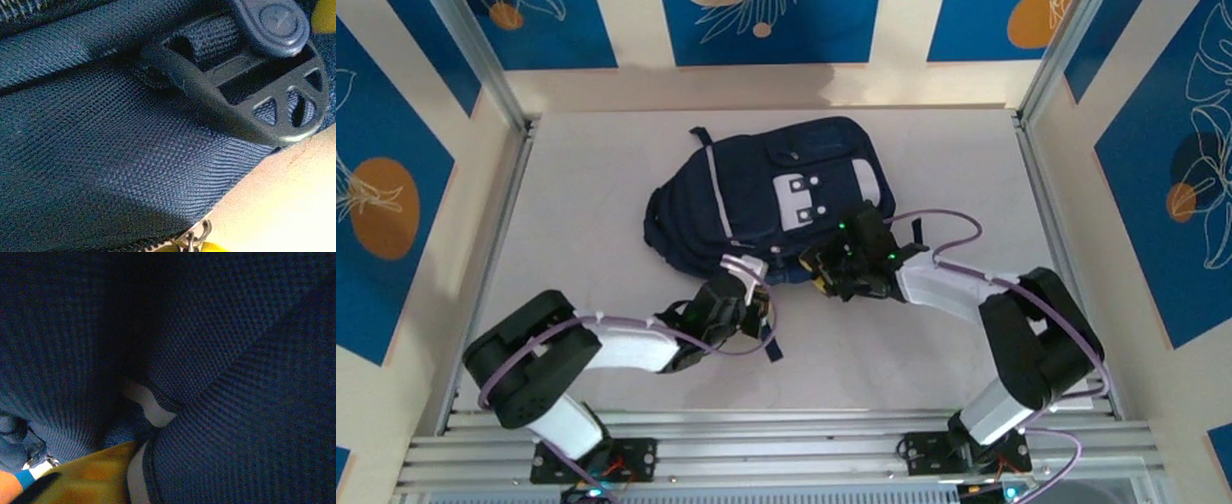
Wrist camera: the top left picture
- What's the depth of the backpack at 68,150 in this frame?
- 7.2 centimetres.
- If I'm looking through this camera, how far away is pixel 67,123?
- 7.4 centimetres.
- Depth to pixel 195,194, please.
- 8.3 centimetres.
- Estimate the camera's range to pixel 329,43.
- 9.4 centimetres.
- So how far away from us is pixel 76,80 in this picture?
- 7.7 centimetres.
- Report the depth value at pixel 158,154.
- 7.4 centimetres.
